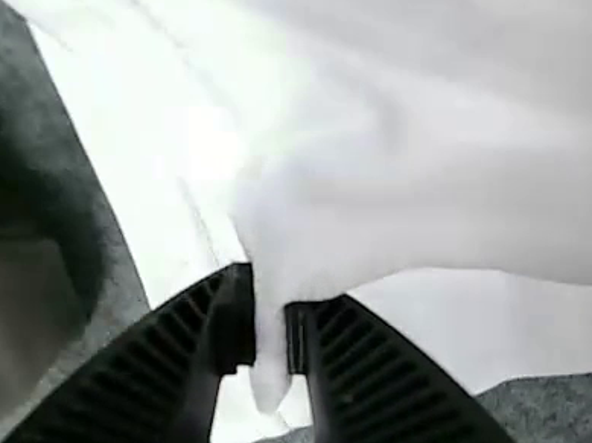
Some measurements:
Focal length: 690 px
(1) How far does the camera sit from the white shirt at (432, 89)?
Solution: 5.1 in from the camera.
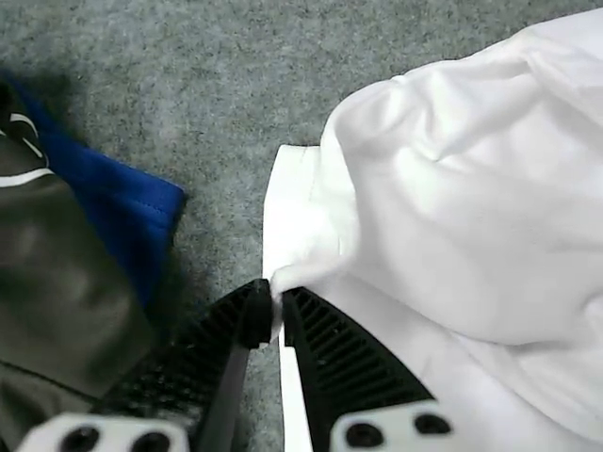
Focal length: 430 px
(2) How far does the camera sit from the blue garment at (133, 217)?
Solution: 8.8 in from the camera.
